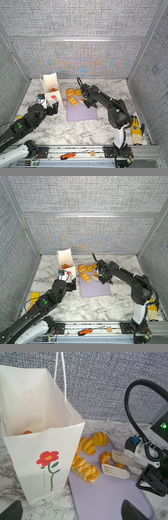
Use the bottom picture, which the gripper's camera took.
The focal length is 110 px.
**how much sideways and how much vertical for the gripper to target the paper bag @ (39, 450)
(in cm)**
4.4 cm to the left and 1.2 cm up, roughly.

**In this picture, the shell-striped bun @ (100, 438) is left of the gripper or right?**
The shell-striped bun @ (100, 438)? right.

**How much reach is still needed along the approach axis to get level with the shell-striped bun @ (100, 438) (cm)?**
Around 38.3 cm forward.

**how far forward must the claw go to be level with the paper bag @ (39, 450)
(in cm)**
7.2 cm.

